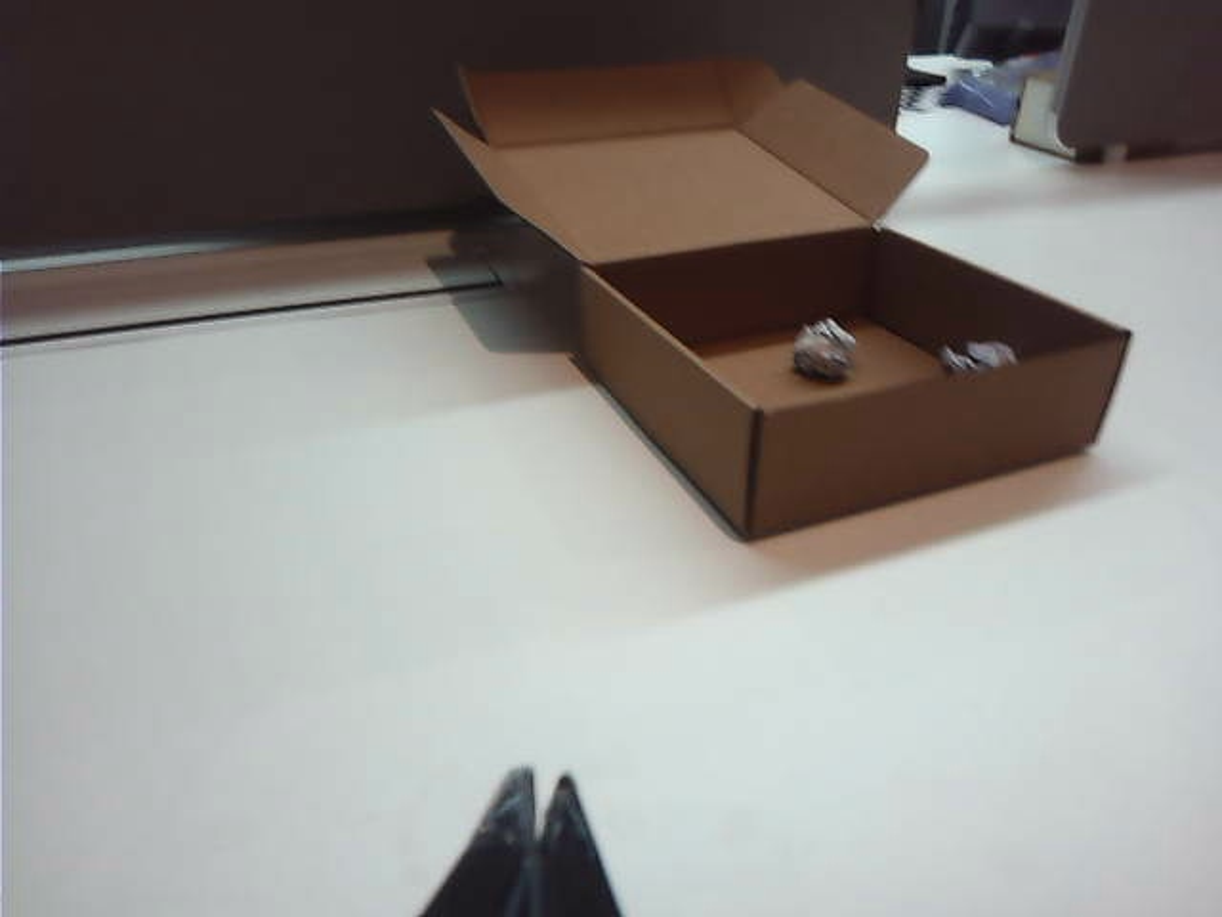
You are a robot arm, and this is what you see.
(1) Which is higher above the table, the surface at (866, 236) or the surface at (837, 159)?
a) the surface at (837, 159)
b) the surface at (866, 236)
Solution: a) the surface at (837, 159)
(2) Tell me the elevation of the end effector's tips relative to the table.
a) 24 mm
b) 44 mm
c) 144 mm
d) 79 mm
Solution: c) 144 mm
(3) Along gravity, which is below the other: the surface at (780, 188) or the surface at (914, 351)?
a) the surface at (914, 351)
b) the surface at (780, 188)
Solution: a) the surface at (914, 351)
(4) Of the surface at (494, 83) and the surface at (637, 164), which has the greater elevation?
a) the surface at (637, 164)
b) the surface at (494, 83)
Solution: b) the surface at (494, 83)
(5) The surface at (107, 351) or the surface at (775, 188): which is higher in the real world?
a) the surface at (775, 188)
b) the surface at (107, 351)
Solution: a) the surface at (775, 188)
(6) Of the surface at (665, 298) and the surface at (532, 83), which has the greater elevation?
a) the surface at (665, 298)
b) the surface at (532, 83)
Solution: b) the surface at (532, 83)
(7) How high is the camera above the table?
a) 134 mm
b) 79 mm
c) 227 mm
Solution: c) 227 mm
